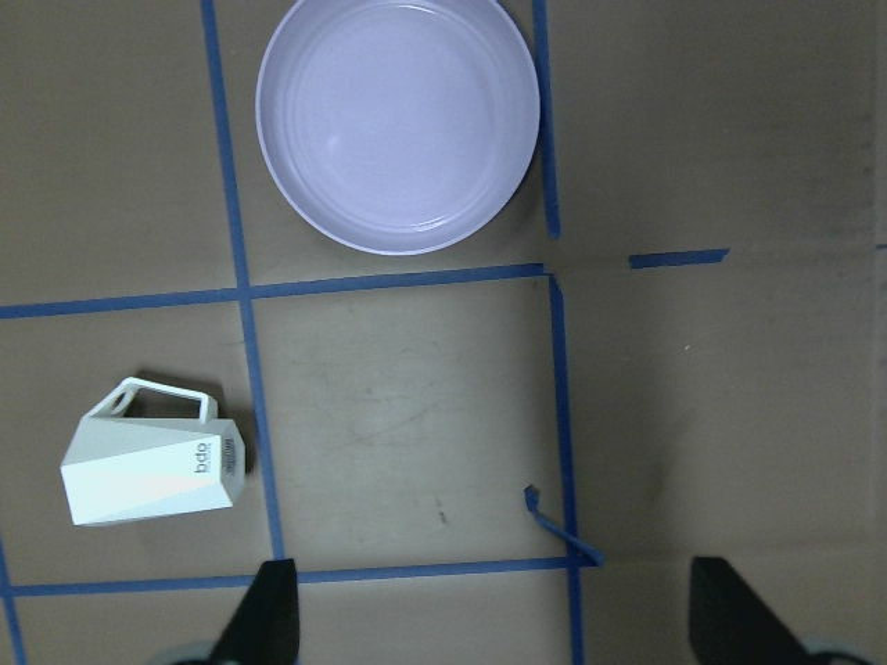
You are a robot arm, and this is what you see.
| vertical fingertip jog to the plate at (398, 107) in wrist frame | 18.9 cm up |
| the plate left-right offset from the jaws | 4.8 cm to the left |
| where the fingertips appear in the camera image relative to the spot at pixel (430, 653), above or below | above |
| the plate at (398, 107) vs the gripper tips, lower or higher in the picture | higher |
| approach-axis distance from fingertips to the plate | 32.6 cm |
